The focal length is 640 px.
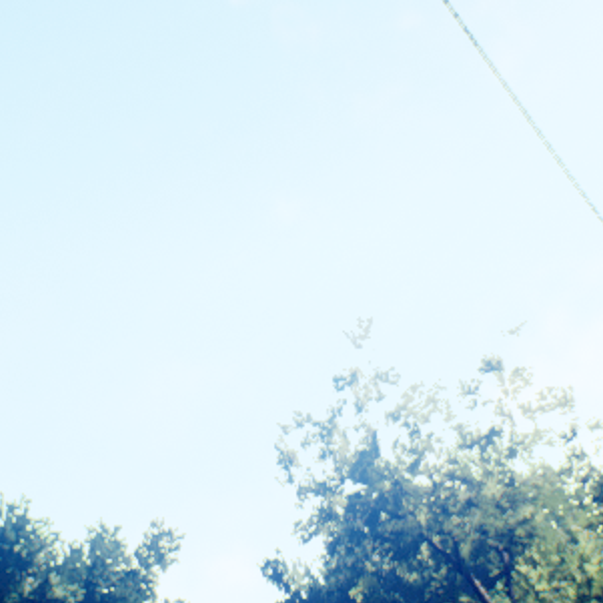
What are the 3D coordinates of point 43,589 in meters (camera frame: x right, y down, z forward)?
(-19.64, 22.53, 49.99)

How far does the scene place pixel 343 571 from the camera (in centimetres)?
8141

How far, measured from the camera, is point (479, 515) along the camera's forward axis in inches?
1240

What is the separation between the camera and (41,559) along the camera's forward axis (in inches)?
2048

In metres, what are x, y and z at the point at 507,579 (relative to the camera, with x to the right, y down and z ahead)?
(10.60, 14.75, 33.96)

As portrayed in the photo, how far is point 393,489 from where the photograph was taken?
31.0 metres

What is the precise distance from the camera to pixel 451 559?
108 ft

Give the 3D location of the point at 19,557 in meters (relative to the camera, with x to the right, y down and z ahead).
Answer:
(-23.02, 21.56, 53.45)

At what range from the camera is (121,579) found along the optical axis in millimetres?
52893

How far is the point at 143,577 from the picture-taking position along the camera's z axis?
175 ft

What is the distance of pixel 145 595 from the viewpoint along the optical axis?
5333 cm

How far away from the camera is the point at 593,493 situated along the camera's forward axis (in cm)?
5593
